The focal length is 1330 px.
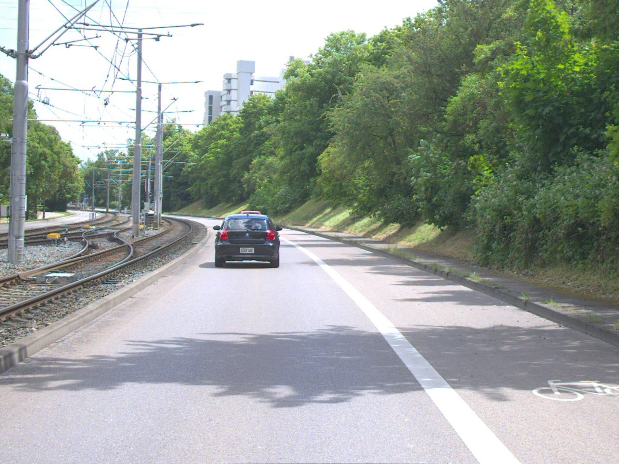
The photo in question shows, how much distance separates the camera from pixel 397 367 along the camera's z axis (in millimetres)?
12949

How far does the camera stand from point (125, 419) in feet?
31.8

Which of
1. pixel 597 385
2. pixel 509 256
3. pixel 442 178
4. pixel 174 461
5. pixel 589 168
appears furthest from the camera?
pixel 442 178

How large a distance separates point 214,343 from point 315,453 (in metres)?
6.91

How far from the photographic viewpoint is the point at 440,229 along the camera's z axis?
51.7 m

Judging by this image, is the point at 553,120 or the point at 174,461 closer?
the point at 174,461

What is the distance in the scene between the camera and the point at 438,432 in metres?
9.21

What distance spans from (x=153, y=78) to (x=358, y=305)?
162 feet

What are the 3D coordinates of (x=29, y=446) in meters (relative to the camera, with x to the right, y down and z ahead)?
(-1.79, 1.36, 8.48)

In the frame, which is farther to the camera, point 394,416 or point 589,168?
point 589,168

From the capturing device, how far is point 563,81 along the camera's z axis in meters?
29.4

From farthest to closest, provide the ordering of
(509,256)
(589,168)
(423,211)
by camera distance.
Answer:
1. (423,211)
2. (509,256)
3. (589,168)

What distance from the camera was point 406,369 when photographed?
1288 cm

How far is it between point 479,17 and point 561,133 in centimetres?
1134

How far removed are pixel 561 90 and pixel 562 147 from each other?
1.24 m

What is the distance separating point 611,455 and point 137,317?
11.0 metres

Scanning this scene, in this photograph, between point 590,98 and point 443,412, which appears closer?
point 443,412

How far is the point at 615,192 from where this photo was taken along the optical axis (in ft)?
71.0

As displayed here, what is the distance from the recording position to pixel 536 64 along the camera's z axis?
29470mm

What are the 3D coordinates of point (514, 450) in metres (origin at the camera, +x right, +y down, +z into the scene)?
(1.34, 1.42, 8.64)

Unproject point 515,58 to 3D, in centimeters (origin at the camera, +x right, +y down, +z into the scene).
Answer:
(523, -438, 3358)

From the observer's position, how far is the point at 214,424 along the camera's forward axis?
373 inches

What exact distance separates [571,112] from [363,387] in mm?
18235
